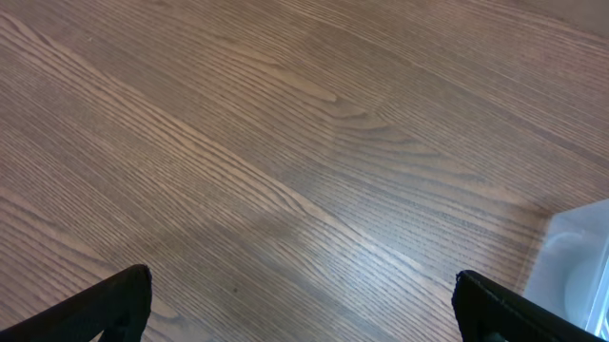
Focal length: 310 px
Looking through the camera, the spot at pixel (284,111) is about 35 cm away.
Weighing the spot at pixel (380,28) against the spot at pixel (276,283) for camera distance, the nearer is the spot at pixel (276,283).
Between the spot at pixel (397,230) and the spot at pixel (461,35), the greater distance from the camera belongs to the spot at pixel (461,35).
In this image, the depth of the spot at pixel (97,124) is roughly 35 cm.
